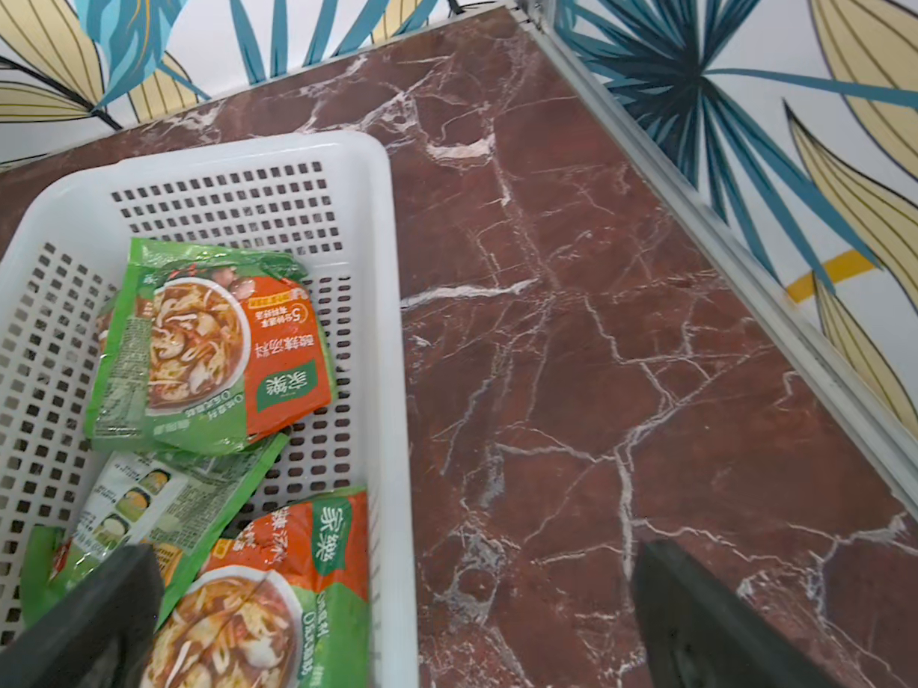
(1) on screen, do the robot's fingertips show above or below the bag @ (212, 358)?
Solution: below
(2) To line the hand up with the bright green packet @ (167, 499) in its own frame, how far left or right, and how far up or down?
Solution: 0.148 metres left / 0.178 metres down
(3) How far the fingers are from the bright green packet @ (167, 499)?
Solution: 0.287 metres
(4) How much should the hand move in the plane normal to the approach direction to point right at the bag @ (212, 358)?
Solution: 0.134 metres left / 0.125 metres down
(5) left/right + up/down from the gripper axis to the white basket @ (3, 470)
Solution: 0.234 metres left / 0.142 metres down
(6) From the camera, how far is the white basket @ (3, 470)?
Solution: 0.300 metres
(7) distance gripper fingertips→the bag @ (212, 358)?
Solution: 0.303 metres
